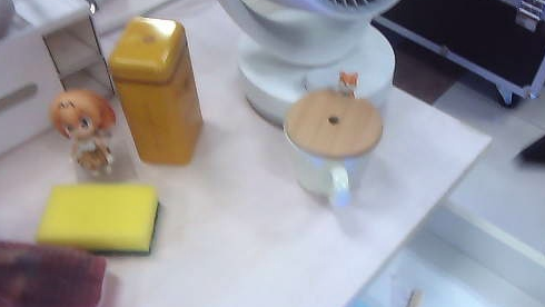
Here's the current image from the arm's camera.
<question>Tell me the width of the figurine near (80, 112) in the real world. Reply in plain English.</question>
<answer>The figurine near (80, 112) measures 5.0 cm across.</answer>
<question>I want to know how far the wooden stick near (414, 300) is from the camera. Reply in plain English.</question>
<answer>Along the camera's viewing axis, the wooden stick near (414, 300) is 68.6 cm out.</answer>
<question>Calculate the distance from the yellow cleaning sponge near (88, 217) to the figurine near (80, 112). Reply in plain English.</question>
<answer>As the crow flies, the yellow cleaning sponge near (88, 217) to the figurine near (80, 112) is 10.5 cm.</answer>
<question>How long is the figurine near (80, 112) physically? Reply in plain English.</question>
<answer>The longest visible dimension of the figurine near (80, 112) is 8.8 cm.</answer>
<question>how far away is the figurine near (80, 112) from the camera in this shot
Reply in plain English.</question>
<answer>Along the camera's viewing axis, the figurine near (80, 112) is 50.5 cm out.</answer>
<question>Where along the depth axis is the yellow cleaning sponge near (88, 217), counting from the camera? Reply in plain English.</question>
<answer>The depth of the yellow cleaning sponge near (88, 217) is 49.8 cm.</answer>
